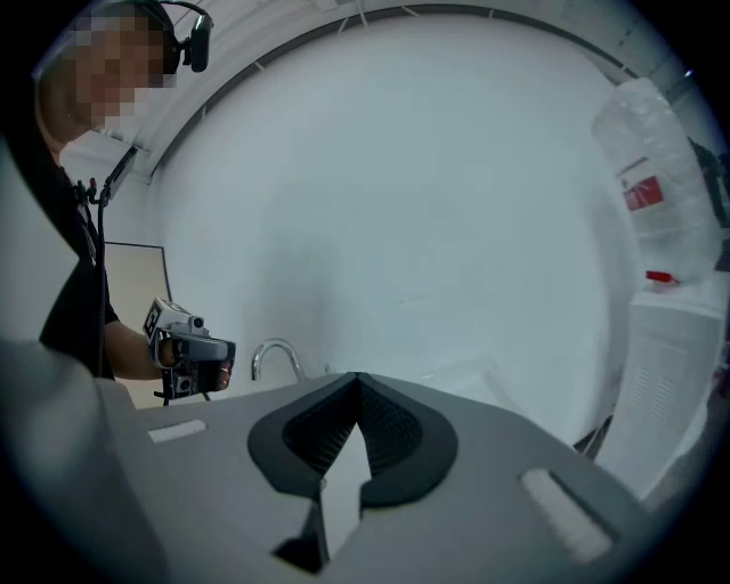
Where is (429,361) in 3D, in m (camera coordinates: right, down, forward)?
(0.180, 0.195, 0.424)

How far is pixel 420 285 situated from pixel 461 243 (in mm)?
153

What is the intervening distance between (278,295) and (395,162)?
0.54m

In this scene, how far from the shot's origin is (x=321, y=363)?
19.56 inches

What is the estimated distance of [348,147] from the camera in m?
0.45

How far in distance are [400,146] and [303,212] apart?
0.36 metres

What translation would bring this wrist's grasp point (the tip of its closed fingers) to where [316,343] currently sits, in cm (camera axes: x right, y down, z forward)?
(-13.3, 11.6, 39.2)

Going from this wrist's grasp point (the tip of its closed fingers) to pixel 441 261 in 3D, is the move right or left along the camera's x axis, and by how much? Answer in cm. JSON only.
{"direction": "right", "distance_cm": 20.8}

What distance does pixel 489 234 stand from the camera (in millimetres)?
376

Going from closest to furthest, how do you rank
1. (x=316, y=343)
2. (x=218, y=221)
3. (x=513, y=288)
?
(x=513, y=288), (x=316, y=343), (x=218, y=221)

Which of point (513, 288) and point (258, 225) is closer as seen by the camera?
point (513, 288)

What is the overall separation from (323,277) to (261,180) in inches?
18.23

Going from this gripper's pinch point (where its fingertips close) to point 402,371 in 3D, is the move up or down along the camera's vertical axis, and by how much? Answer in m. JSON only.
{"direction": "down", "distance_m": 0.177}

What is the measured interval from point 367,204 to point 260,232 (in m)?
0.38

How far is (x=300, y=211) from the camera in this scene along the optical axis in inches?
19.58

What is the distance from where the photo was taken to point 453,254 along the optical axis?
0.40m

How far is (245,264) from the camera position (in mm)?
556

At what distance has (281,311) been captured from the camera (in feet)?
1.72

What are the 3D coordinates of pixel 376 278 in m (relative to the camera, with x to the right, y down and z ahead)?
(0.038, -0.025, 0.450)

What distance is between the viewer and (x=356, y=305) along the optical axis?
1.528 feet

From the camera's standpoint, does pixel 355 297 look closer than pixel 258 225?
Yes

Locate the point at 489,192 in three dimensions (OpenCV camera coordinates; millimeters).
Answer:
(345, -261, 367)

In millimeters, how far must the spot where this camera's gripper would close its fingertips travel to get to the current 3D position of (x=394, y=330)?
354

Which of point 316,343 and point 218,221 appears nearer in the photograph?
point 316,343

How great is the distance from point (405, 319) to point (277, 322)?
404 mm

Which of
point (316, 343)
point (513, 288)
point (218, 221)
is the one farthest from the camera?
point (218, 221)

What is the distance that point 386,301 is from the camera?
0.45 m
